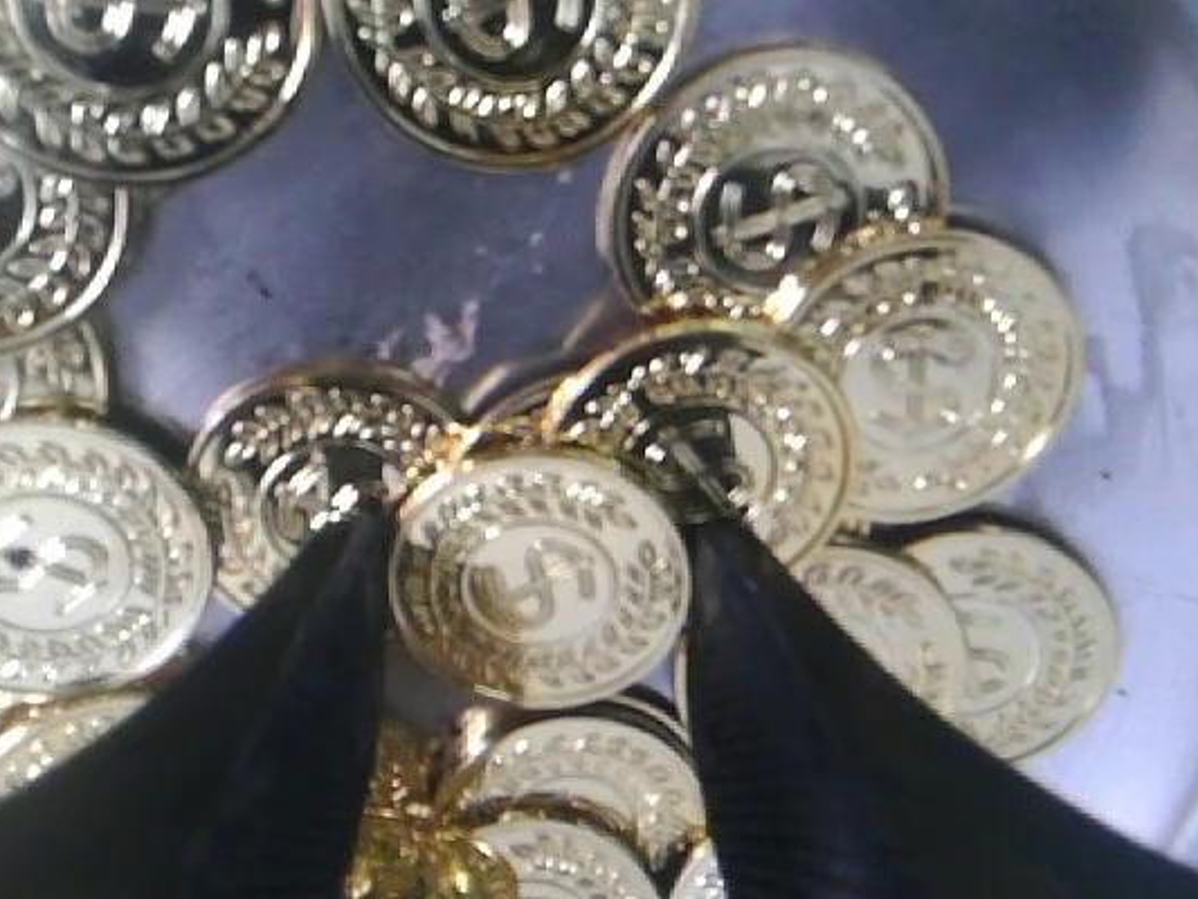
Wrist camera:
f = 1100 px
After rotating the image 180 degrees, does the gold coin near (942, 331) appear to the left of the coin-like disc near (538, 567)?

Yes

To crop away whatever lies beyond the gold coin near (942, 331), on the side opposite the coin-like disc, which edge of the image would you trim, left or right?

Right

